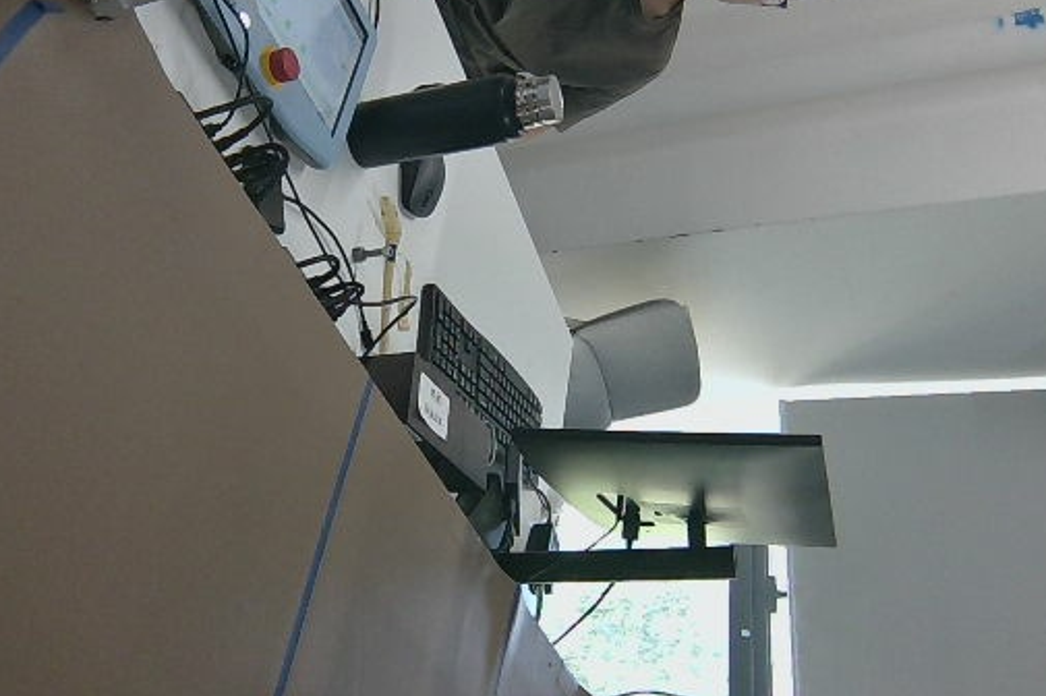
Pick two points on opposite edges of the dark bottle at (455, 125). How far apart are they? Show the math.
True span ≈ 6.7 cm
Endpoints: (448, 85), (460, 150)
Span in the image = √((460 − 448)² + (150 − 85)²) = 66 px
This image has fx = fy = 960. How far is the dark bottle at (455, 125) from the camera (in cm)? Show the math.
Distance from the camera = focal length × true span ÷ span in the image = 960 × 6.7 ÷ 66 = 97.5 cm
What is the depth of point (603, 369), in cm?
247.5
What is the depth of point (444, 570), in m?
0.929
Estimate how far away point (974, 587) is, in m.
2.373
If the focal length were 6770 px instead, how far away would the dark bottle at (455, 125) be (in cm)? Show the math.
Distance from the camera = focal length × true span ÷ span in the image = 6770 × 6.7 ÷ 66 = 687.3 cm
